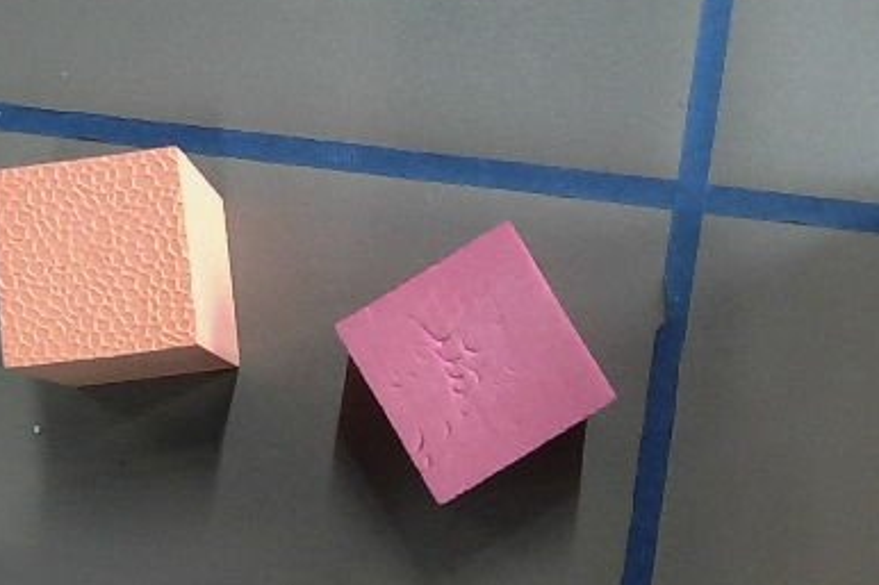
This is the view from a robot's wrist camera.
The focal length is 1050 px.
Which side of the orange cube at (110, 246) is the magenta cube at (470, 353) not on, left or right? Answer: left
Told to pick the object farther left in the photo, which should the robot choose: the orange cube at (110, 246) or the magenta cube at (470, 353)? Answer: the orange cube
